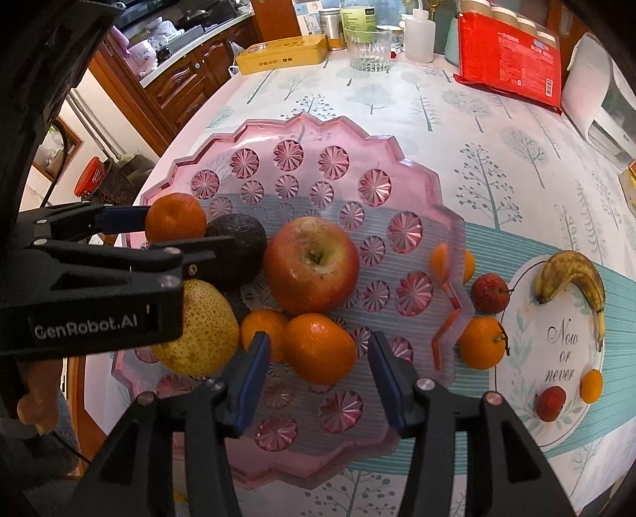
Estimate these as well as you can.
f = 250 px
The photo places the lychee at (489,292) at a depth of 153mm.
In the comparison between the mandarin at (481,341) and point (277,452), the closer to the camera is point (277,452).
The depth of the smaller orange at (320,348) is 127mm.
